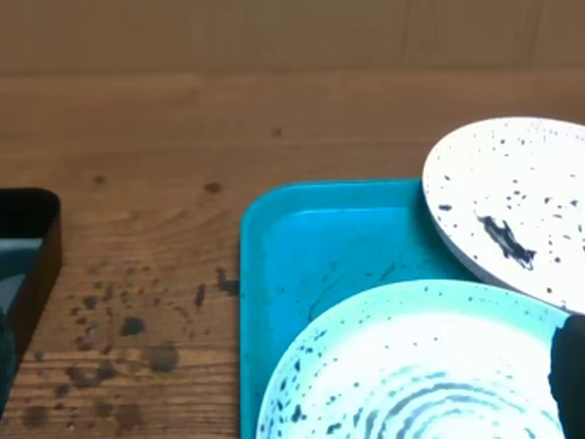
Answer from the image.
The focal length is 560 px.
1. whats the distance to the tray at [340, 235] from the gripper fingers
About 10.9in from the tray at [340, 235].
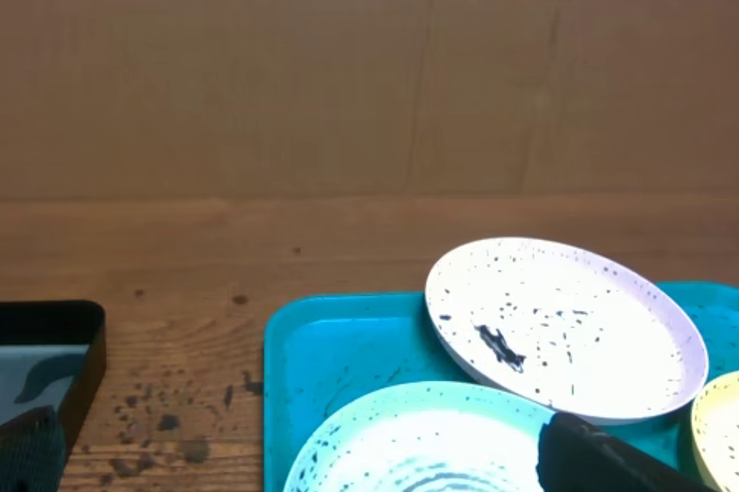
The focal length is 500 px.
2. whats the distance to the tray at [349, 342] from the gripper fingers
About 10.9in from the tray at [349, 342].
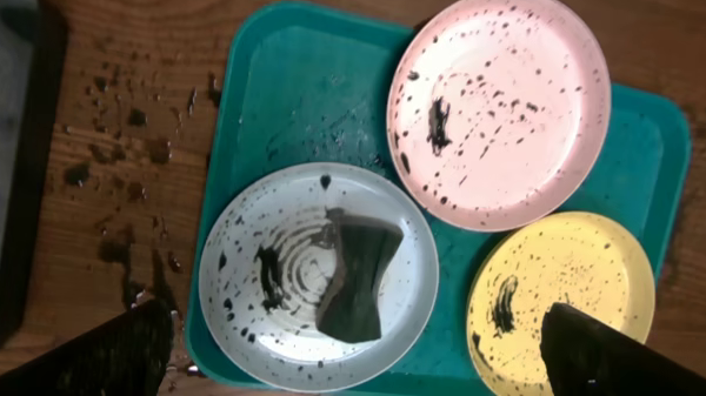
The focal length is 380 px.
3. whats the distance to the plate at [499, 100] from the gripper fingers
About 10.4in from the plate at [499, 100].
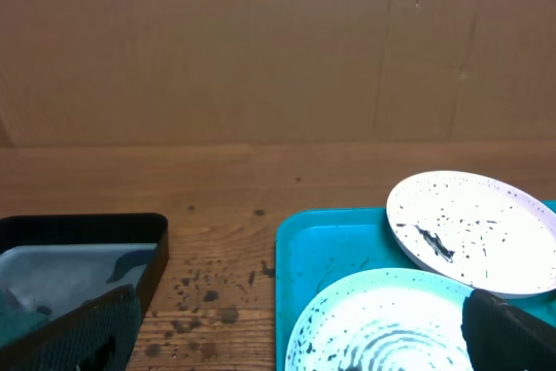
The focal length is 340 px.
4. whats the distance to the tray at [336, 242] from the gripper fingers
About 10.8in from the tray at [336, 242].
